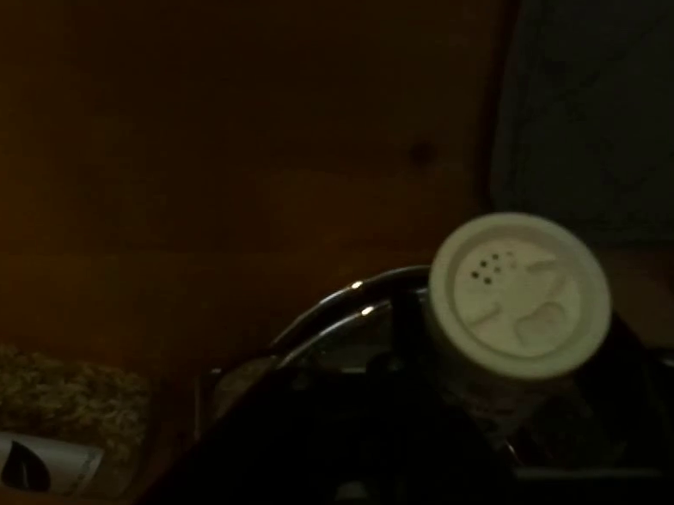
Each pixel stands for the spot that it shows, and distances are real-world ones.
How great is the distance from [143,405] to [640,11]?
211 millimetres

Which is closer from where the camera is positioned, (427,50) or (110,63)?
(110,63)

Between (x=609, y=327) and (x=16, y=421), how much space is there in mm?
160

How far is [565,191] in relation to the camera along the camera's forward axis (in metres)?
0.237

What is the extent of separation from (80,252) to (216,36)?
3.13 inches

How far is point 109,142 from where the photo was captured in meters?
0.189

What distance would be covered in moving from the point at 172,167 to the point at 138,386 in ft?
0.238

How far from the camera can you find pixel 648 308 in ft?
0.968

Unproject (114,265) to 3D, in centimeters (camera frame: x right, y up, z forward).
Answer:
(-7.1, -0.4, 20.9)

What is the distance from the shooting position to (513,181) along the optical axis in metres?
0.229

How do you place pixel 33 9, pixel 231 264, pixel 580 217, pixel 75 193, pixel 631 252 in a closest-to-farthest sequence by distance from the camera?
pixel 33 9 < pixel 75 193 < pixel 231 264 < pixel 580 217 < pixel 631 252

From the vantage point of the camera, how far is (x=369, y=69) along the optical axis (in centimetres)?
20.0

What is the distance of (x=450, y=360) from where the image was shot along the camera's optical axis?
14.0cm

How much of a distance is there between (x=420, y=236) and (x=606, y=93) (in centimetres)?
8.5

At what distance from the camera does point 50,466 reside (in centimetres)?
18.8

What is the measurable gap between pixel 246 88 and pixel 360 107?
0.122 ft

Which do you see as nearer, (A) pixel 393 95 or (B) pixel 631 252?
(A) pixel 393 95

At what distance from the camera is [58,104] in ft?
0.591

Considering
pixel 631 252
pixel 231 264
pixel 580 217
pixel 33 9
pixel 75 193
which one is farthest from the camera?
pixel 631 252

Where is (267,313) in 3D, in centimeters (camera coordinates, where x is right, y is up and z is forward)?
(-2.5, -2.3, 23.5)

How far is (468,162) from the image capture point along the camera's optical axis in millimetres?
227

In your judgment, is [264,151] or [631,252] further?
[631,252]

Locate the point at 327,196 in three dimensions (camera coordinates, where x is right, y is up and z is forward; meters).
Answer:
(-0.003, 0.019, 0.218)
